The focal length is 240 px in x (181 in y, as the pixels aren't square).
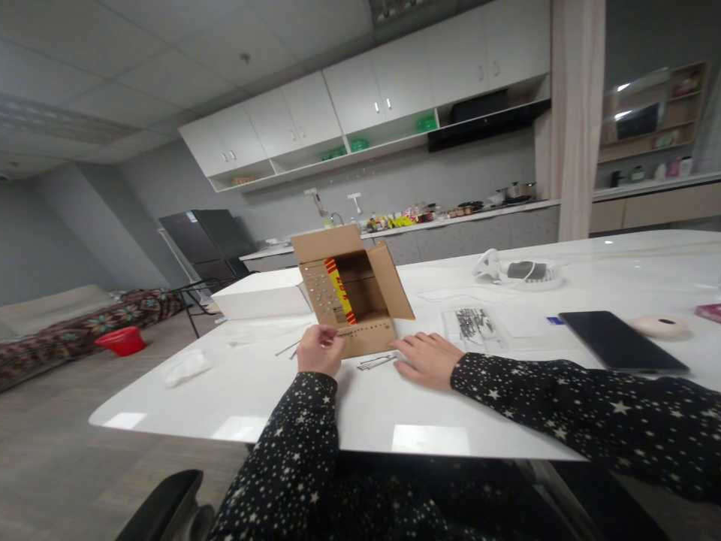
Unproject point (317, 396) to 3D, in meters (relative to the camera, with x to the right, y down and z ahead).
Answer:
(-0.057, 0.228, 0.321)

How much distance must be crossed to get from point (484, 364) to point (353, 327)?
0.263m

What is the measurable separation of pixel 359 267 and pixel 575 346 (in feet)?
1.559

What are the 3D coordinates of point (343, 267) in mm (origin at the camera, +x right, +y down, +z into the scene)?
(-47, -12, 681)

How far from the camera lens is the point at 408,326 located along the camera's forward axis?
0.518 m

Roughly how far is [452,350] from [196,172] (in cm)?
349.9

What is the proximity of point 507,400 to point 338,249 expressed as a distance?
417mm

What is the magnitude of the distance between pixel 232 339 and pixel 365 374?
1.572 ft

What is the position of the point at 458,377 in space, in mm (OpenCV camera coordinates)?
(131, 191, 305)

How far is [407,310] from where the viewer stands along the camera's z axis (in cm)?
42.6

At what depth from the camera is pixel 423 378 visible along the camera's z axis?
33.0 cm

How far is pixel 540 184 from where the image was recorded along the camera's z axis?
2198mm

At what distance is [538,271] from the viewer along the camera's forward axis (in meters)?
0.545

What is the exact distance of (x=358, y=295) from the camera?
661 mm

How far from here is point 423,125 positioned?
2.140 meters

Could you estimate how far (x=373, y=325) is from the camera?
48.9cm

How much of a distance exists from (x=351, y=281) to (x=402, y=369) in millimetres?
353

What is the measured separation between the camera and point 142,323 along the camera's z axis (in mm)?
4072
